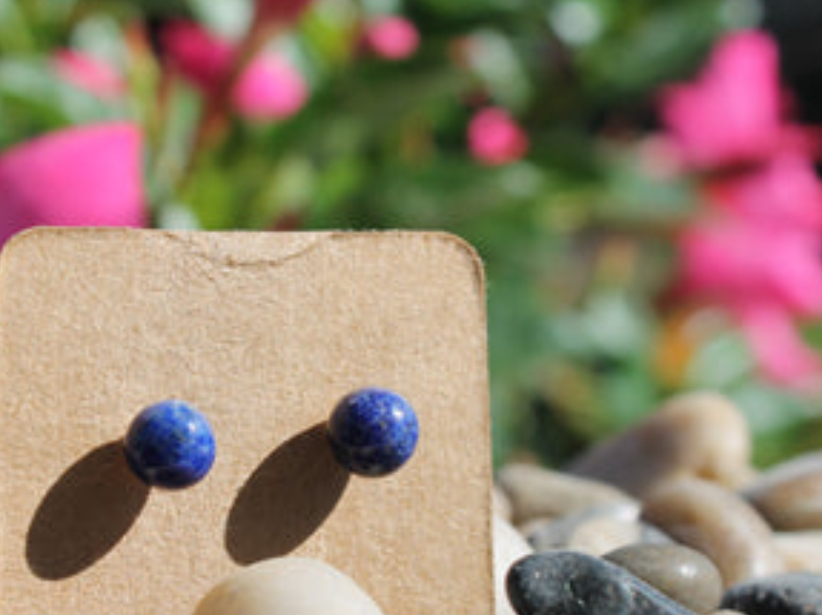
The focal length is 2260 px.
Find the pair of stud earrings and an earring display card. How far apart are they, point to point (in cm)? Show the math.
Pair of stud earrings: at (347, 430), depth ≈ 17.3 cm
Earring display card: at (262, 424), depth ≈ 17.8 cm
Difference across the image ≈ 0.7 cm
Depth difference = 17.8 − 17.3 = 0.5 cm
Total distance = √(difference across the image² + depth difference²) = √(0.7² + 0.5²) = 0.9 cm
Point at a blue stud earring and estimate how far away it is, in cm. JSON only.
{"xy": [170, 444], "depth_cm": 16.9}
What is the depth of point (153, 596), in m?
0.175
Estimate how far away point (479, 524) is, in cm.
18.2
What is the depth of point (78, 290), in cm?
17.5
